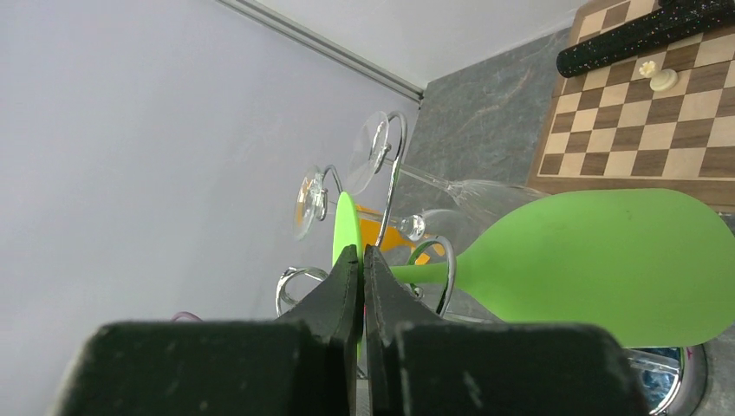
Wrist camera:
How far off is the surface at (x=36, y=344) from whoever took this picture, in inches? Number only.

28.0

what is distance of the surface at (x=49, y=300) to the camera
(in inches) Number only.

28.2

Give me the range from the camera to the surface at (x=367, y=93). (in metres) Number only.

0.968

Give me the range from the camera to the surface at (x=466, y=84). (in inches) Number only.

31.2

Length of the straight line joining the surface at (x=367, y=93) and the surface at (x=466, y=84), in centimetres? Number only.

27.4

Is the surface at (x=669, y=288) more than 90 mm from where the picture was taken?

Yes

